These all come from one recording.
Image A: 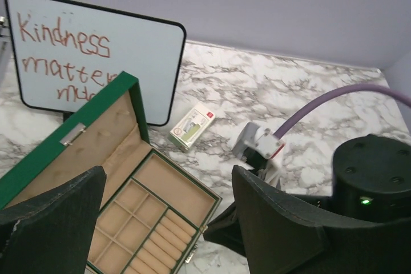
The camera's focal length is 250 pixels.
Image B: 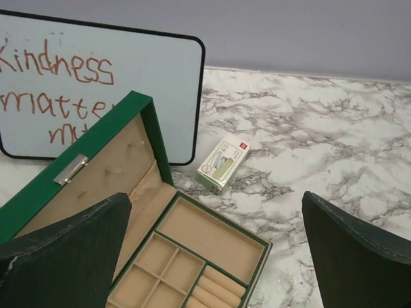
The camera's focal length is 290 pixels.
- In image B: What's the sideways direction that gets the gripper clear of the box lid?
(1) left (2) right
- (2)
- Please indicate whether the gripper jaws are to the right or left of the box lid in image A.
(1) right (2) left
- (1)
